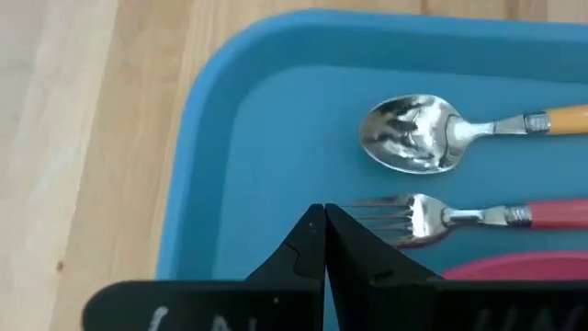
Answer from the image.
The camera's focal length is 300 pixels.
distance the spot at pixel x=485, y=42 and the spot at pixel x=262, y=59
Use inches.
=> Approximately 4.7in.
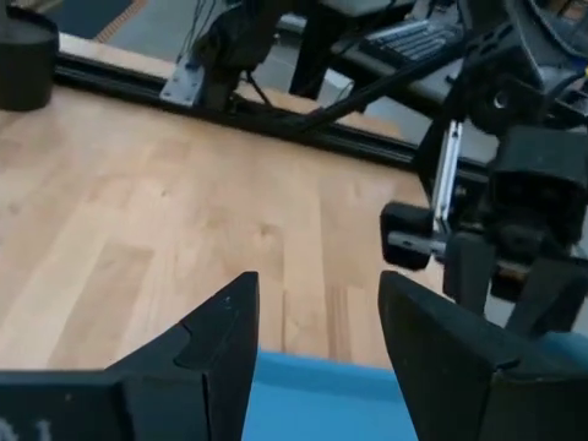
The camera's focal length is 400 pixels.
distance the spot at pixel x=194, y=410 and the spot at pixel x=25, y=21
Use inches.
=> Approximately 25.1in.
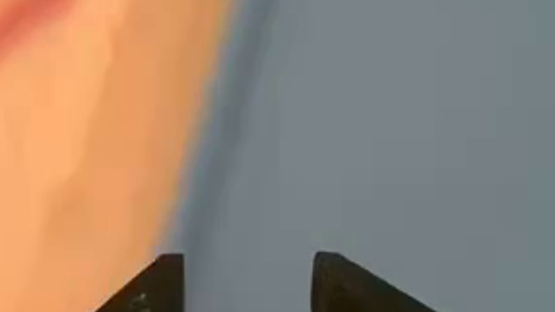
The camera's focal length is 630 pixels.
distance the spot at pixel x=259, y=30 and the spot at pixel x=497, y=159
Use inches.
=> Approximately 5.6in.
